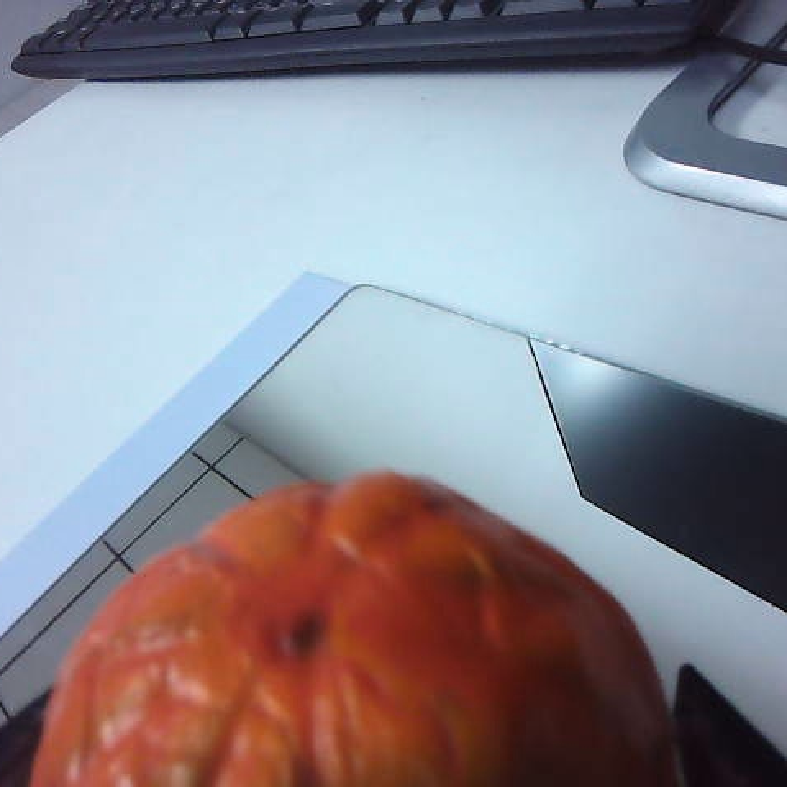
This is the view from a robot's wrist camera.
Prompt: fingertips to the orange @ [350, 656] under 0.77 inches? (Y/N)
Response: N

